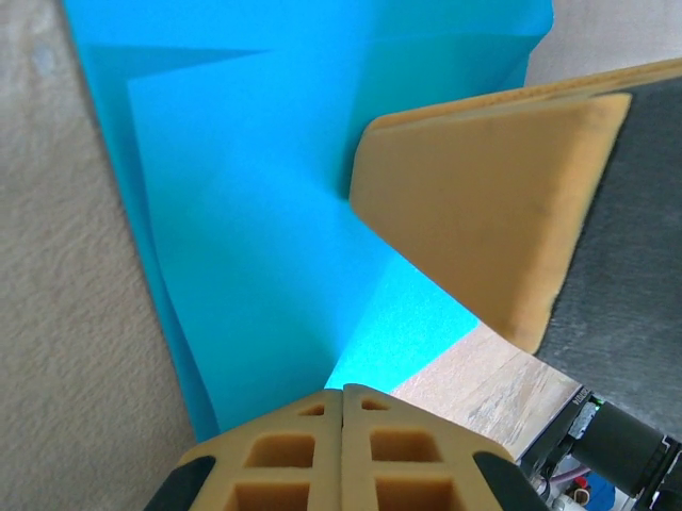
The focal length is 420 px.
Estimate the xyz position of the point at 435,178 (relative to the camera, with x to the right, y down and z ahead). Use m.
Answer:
(0.015, -0.011, 0.063)

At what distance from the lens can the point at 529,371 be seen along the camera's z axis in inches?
9.11

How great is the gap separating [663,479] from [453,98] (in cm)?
39.9

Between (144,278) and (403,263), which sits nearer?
(144,278)

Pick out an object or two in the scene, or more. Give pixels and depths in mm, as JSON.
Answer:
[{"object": "creased paper", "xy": [257, 192], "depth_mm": 67}]

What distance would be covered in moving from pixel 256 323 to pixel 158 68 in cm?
4.5

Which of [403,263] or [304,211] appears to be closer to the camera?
[304,211]

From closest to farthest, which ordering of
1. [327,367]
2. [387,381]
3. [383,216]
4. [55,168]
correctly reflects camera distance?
[55,168], [383,216], [327,367], [387,381]

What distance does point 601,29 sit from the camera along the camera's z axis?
0.406 feet

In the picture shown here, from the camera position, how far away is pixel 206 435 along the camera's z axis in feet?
0.266

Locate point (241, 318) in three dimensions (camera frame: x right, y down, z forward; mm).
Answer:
(-17, 12, 74)

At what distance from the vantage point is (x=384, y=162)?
0.070 m

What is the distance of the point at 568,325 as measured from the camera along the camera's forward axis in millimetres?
56

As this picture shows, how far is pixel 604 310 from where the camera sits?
54mm

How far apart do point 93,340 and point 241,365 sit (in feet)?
0.091

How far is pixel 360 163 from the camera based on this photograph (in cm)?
7.4

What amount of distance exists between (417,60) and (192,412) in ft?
0.256

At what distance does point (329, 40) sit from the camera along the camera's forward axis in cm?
6.4
